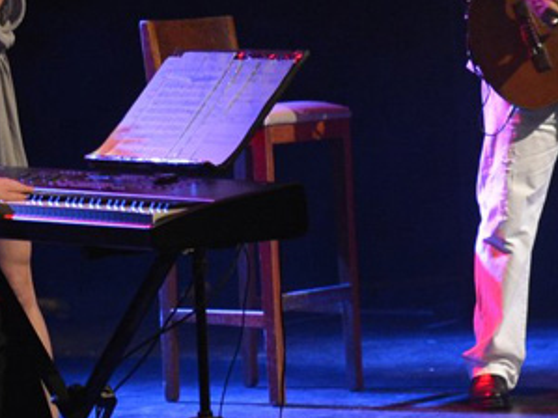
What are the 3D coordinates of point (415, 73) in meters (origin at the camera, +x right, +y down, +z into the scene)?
(0.62, -0.62, 15.88)

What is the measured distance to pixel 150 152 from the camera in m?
8.19

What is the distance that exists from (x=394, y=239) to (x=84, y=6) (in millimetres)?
1805

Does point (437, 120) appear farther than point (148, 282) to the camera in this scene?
Yes

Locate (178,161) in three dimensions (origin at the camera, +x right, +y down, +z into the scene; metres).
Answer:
(-0.23, -0.11, 8.02)

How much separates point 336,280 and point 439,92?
3.43 ft

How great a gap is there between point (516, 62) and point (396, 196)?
205 inches

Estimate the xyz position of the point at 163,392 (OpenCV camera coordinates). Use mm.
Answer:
(-404, 641, 12100)

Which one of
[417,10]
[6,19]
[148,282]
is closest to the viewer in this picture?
[148,282]

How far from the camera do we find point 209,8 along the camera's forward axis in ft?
52.3

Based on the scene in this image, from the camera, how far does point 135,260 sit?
16835 millimetres

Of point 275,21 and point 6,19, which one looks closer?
point 6,19

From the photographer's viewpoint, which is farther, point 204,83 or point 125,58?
point 125,58

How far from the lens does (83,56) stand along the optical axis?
16014mm

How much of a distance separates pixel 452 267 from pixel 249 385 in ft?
13.4

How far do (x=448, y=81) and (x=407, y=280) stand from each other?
0.98 metres

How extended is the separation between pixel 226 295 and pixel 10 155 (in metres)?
5.93

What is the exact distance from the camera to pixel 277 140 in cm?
1134

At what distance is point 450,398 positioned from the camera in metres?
11.4

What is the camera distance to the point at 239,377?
41.0ft

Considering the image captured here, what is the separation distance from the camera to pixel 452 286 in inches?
623

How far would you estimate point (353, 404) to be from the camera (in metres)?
11.3

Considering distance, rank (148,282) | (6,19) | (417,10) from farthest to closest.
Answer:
(417,10) > (6,19) > (148,282)
